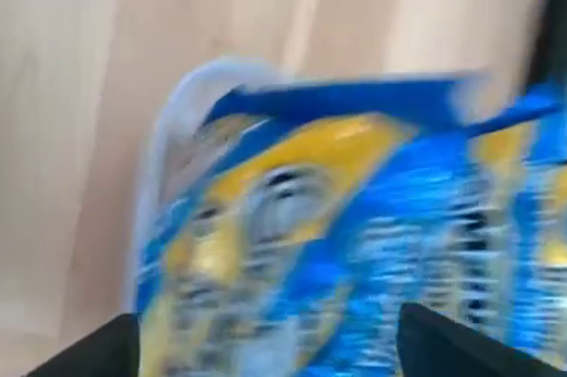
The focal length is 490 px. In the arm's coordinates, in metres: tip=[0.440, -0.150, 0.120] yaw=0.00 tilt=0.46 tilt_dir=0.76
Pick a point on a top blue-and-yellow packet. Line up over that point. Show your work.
Top blue-and-yellow packet: pixel (231, 332)
Where the gripper would land: (232, 328)
Error right in the image ≈ 0.000 m
Error up in the image ≈ -0.002 m
Image right, in the arm's axes = (cos(yaw), sin(yaw)) = (cos(0.00), sin(0.00)) = (1.000, 0.000)
Image up, in the arm's axes = (-sin(yaw), cos(yaw)) = (0.000, 1.000)
Move = error right * image right + error up * image up = 0.000 * (1.000, 0.000) + (-0.002) * (0.000, 1.000) = (0.000, -0.002) m
Target = tip + move = (0.440, -0.150) + (0.000, -0.002) = (0.440, -0.152) m
Distance to move = sqrt(0.000^2 + (-0.002)^2) = 0.002 m
Lined up before the move (within 0.02 m)? 0.002 < 0.02, so yes
